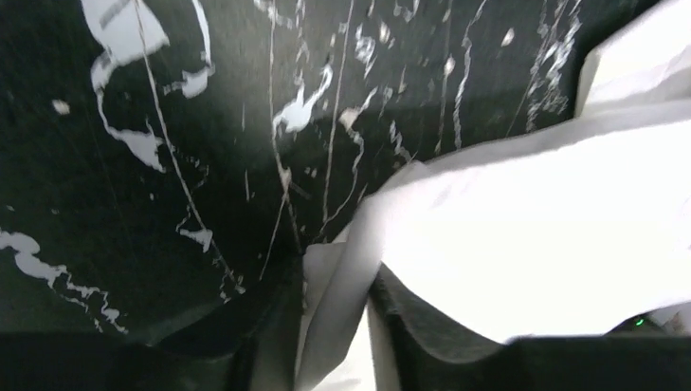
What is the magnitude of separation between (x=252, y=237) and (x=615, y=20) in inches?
6.75

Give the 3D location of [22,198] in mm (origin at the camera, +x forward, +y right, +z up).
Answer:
(91, -73, -1)

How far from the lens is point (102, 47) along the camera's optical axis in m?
0.084

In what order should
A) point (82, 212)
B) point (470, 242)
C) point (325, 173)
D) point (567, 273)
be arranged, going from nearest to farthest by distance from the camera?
point (82, 212), point (325, 173), point (470, 242), point (567, 273)

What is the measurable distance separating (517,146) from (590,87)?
1.77 inches

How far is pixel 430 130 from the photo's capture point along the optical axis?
150 millimetres

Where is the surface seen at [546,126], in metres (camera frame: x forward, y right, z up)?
(0.189, 0.092, 0.031)

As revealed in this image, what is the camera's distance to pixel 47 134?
0.087 metres

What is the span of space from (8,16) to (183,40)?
31 millimetres

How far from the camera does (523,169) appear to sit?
17.3cm

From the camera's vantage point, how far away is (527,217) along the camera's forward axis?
0.644 feet

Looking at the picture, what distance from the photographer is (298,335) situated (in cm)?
12.0

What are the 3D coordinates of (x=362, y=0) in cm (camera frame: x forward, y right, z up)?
(10.9, 0.4, 5.1)

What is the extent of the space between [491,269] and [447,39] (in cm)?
12.3

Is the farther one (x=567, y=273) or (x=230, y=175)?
(x=567, y=273)

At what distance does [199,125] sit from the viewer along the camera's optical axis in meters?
0.104

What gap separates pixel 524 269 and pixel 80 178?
0.213 metres

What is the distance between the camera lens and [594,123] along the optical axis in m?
0.190

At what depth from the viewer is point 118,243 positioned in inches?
4.28

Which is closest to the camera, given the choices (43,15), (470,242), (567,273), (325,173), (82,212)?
(43,15)

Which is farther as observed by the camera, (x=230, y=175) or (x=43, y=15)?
(x=230, y=175)

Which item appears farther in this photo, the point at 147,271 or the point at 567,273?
the point at 567,273

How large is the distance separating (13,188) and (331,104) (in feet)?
0.265
